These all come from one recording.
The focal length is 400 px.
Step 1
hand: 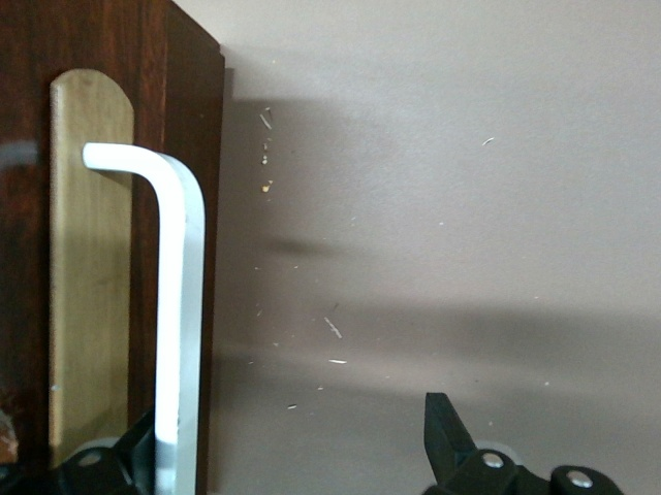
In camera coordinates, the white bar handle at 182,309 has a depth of 5 inches.
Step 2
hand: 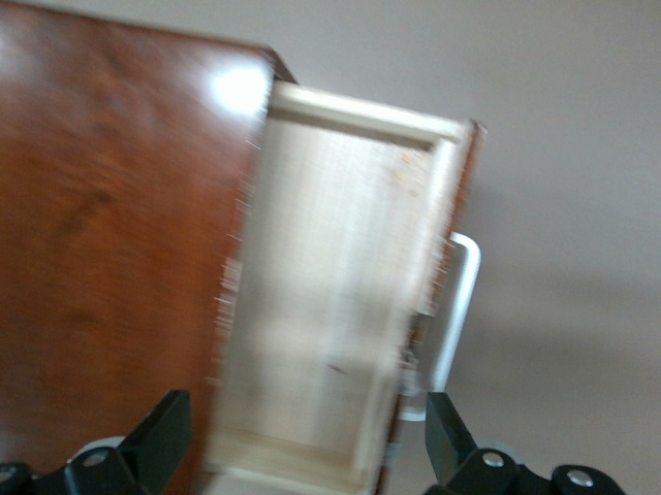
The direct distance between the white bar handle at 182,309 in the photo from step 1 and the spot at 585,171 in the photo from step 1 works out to 9 inches.
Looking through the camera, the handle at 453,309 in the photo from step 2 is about 13 inches away.
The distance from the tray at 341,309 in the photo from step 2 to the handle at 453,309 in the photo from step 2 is 4 inches.
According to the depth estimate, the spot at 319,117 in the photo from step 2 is 13 inches from the camera.
